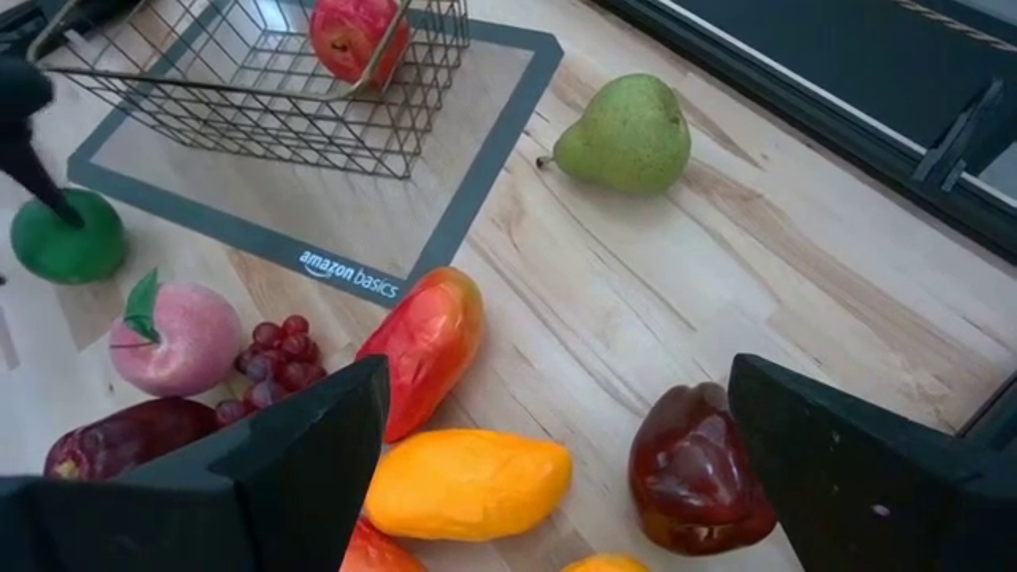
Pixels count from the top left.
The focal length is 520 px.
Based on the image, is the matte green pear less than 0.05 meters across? Nope.
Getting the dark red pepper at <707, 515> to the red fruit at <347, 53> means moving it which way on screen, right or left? Left.
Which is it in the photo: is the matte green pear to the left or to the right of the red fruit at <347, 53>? Right.
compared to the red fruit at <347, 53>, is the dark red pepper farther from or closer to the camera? Closer.
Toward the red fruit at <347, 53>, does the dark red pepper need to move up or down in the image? Up.
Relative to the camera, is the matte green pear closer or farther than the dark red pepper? Farther.
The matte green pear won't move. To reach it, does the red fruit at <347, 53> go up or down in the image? Down.
